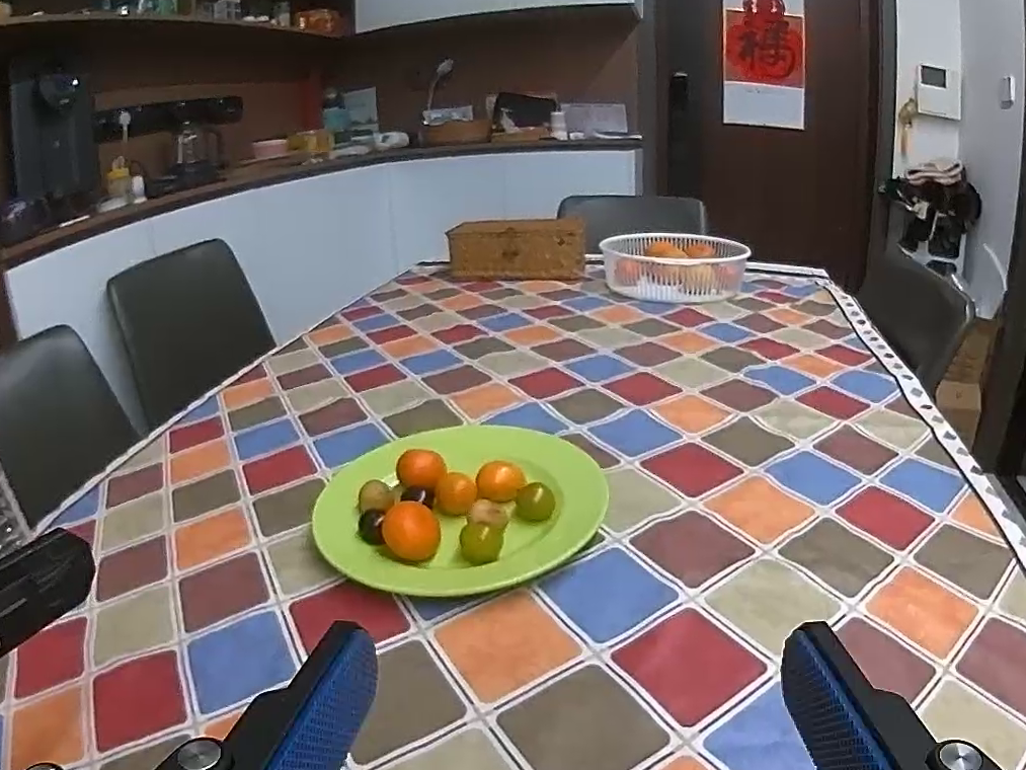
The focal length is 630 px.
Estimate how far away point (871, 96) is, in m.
2.00
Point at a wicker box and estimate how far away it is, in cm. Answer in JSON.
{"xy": [505, 247], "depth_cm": 110.7}
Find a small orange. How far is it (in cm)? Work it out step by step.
Location: (409, 526)
Edges: (407, 501), (415, 562)
Span in the image = √((415 − 407)² + (562 − 501)²) = 62 px
True span ≈ 4.1 cm
Distance from the camera = focal length × true span ÷ span in the image = 630 × 4.1 ÷ 62 = 41.7 cm
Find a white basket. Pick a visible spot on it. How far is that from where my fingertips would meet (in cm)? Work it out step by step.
Where the fingertips would meet: pixel (585, 625), depth ≈ 12.9 cm
White basket: pixel (640, 275), depth ≈ 95.7 cm
Forward = object depth − fingertip depth = 95.7 − 12.9 = 82.8 cm
Right of the fingertips ≈ 9.4 cm
Down from the fingertips ≈ -31.8 cm
Straight-line distance = √(forward² + right² + down²) = √(82.8² + 9.4² + (-31.8)²) = 89.2 cm
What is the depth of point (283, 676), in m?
0.32
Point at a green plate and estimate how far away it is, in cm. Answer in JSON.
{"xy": [533, 549], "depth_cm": 40.7}
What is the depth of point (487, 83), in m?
2.09
